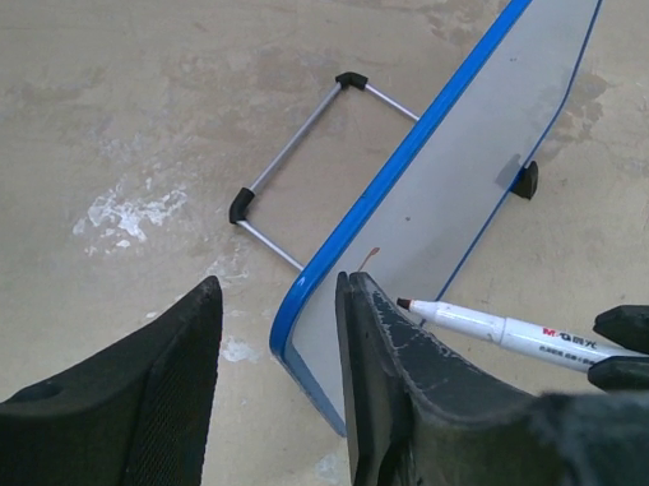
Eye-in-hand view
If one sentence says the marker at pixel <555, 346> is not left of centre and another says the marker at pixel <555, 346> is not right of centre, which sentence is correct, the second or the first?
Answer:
the first
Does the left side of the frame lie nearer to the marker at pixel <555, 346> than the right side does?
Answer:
no
